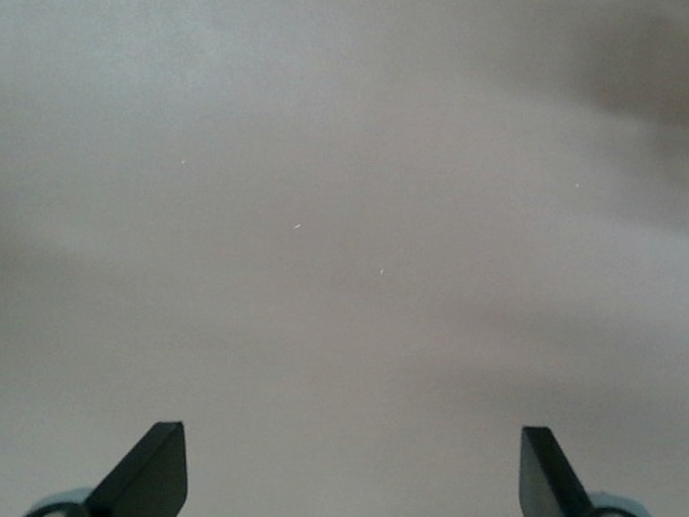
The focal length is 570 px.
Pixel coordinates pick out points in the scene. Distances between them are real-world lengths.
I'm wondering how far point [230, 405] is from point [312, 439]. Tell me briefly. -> I'd say 9.4 cm.
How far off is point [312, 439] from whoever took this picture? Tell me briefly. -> The camera is 62.8 cm from point [312, 439].
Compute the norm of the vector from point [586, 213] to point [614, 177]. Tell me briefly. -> I'd say 4.5 cm.
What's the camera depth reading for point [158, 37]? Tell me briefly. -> Somewhere near 56.3 cm.
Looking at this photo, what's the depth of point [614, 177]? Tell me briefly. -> 54.5 cm, roughly.
